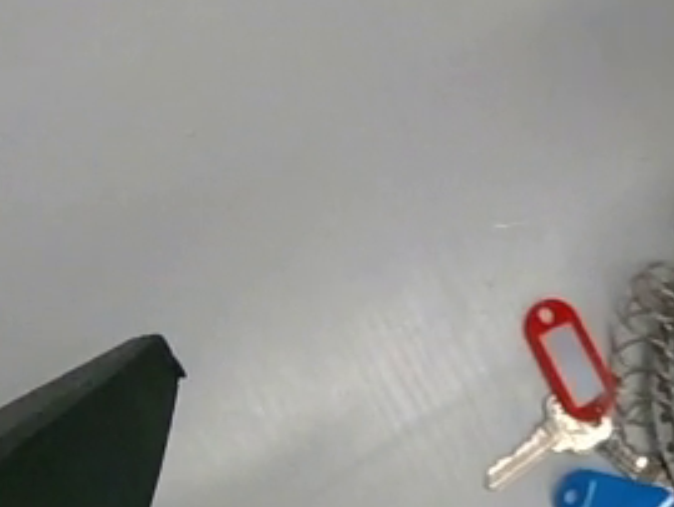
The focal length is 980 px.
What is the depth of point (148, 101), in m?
0.340
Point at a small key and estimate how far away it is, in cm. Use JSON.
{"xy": [557, 433], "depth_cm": 35.9}
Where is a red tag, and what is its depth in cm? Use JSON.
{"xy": [565, 350], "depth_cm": 36.6}
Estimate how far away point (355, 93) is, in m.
0.363
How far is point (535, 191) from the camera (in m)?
0.377
